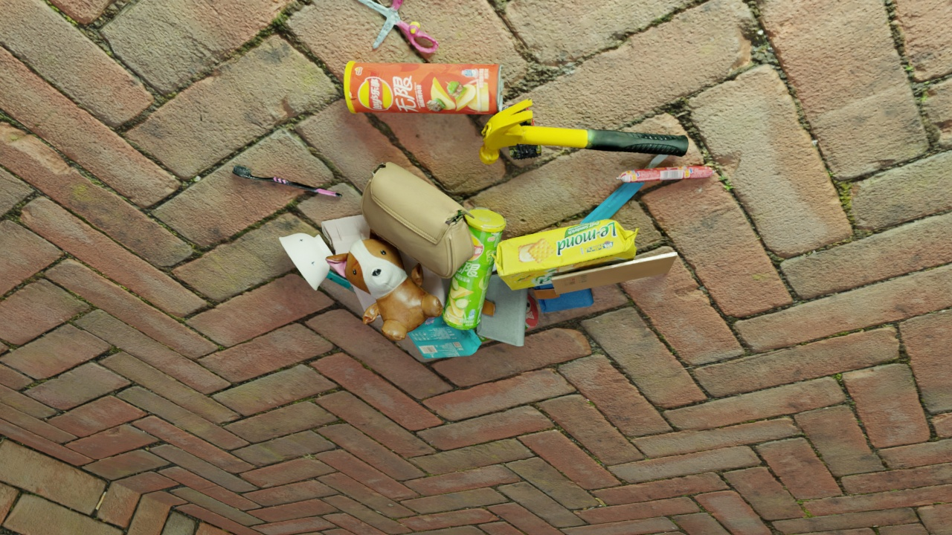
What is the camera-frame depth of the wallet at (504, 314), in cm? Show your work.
Edges: (498, 275), (481, 337)
Actual size across the view ≈ 12.2 cm
Size in pixels = √((498 − 481)² + (337 − 275)²) = 64 px
Focal length ≈ 680 px
Depth = focal length × actual size / size in pixels = 680 × 12.2 / 64 = 129.6 cm
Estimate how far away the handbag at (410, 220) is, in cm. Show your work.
Edges: (367, 183), (472, 256)
Actual size across the view ≈ 20.7 cm
Size in pixels = √((472 − 367)² + (256 − 183)²) = 128 px
Depth = focal length × actual size / size in pixels = 680 × 20.7 / 128 = 110.0 cm
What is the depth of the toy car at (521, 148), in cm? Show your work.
Edges: (525, 121), (525, 159)
Actual size across the view ≈ 5.7 cm
Size in pixels = 159 − 121 = 38 px
Depth = focal length × actual size / size in pixels = 680 × 5.7 / 38 = 102.0 cm
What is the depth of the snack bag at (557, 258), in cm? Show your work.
Edges: (495, 264), (638, 232)
Actual size across the view ≈ 24.7 cm
Size in pixels = √((638 − 495)² + (264 − 232)²) = 147 px
Depth = focal length × actual size / size in pixels = 680 × 24.7 / 147 = 114.3 cm
